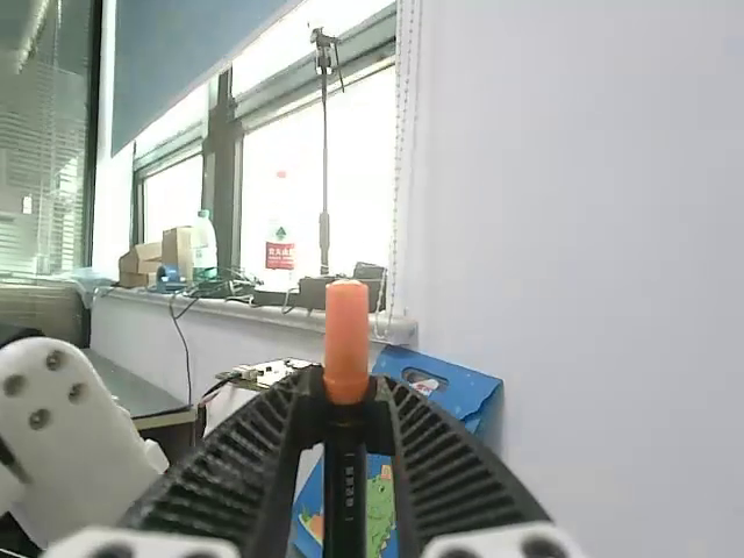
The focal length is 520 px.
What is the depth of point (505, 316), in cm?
57.3
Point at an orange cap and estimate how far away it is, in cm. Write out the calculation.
Position in the image: (347, 326)
Edges: (345, 280), (345, 403)
Apparent size = 403 - 280 = 123 px
True size: about 2.7 cm
Depth = focal length * true size / apparent size = 520 * 2.7 / 123 = 11.4 cm
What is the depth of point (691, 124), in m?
0.448
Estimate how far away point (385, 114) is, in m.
0.954
